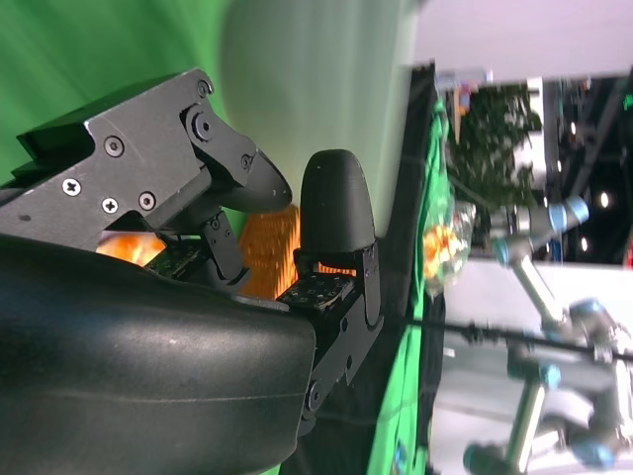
From the camera's point of view, is pixel (90,63) or pixel (542,241) farther away? Answer: pixel (542,241)
Tell me how far into the scene pixel (490,80) sits, measured from the camera. Answer: 1.22 metres
Identify the one closer to the camera: pixel (562,371) or pixel (282,232). Answer: pixel (282,232)
How far does pixel (462,414) lie from the point of view of this shot? Answer: 1.64 metres
the depth at pixel (585,250)? Answer: 4.77 metres
